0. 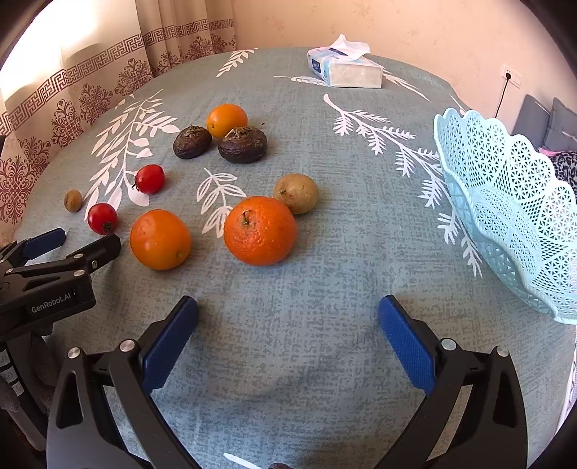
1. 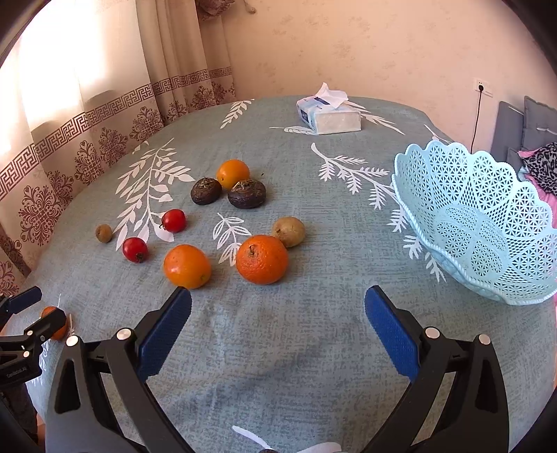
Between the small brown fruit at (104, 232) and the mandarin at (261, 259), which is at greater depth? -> The small brown fruit
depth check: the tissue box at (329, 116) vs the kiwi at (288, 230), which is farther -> The tissue box
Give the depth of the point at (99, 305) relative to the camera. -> 15.1 cm
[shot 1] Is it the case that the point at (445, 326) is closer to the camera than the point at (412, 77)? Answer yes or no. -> Yes
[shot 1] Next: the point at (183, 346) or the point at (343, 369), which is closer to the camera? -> The point at (343, 369)
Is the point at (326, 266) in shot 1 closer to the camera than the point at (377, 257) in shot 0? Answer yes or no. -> No
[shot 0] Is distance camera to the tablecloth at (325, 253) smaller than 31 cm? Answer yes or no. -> Yes
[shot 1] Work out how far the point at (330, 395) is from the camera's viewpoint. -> 9.3 cm
